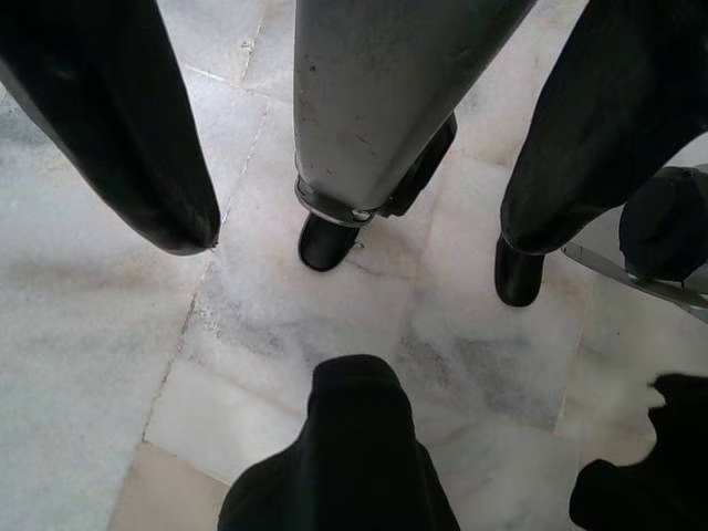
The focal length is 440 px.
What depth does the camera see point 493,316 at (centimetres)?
61.2 cm
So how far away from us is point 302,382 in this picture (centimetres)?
57.5 cm
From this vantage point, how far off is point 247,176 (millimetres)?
592 mm
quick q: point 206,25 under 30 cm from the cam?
no
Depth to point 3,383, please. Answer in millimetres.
550 mm
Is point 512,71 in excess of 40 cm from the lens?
yes
